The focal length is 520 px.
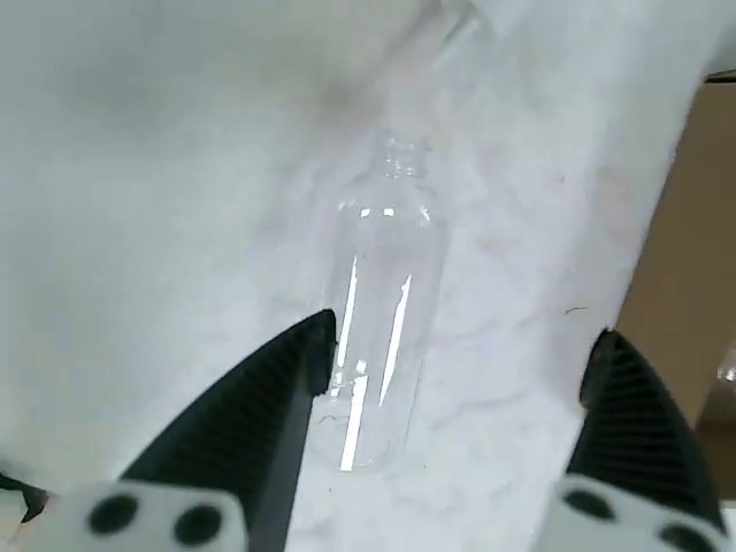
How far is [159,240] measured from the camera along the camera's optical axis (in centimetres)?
18.9

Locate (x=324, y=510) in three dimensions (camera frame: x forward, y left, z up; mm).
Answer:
(231, 24, -104)

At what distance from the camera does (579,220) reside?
0.217 m

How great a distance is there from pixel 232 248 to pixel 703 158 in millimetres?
186

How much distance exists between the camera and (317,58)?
0.182 metres

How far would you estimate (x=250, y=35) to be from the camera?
17.7cm

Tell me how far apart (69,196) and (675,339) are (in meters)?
0.231

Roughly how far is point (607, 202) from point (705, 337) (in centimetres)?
6.4

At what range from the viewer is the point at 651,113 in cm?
20.8

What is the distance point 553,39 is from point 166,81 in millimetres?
138

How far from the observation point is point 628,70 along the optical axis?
0.656 ft

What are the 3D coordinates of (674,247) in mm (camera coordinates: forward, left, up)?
(211, -120, 12)

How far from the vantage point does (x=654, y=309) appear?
8.51 inches

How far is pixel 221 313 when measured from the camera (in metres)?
0.200

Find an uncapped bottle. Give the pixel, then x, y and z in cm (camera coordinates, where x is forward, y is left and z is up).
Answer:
[380,289], at (20.8, -0.1, -0.5)
